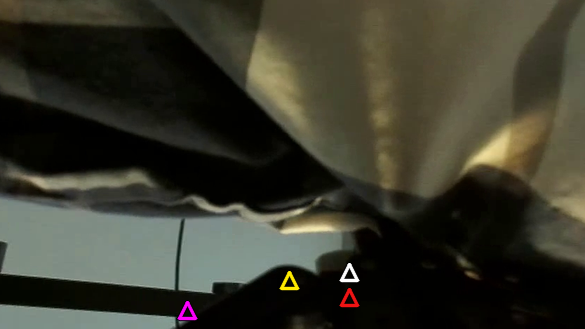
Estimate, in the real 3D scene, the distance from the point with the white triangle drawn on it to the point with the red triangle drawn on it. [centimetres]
Roughly 1.6cm
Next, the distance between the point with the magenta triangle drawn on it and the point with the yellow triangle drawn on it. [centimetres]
Roughly 49.3cm
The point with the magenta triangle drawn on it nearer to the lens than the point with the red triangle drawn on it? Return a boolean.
False
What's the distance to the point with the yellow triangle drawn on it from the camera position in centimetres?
Roughly 11.8cm
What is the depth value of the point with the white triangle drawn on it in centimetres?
Roughly 12.4cm
